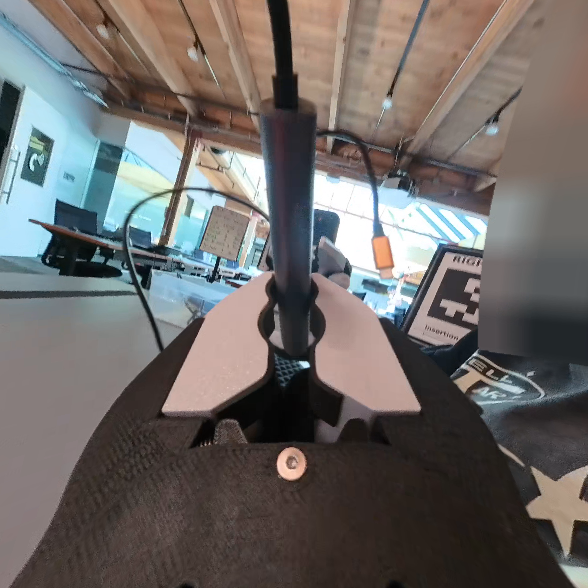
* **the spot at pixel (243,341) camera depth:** 0.08m.
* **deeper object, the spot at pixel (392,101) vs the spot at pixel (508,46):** The spot at pixel (392,101).
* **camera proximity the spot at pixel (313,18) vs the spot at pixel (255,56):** The spot at pixel (313,18).
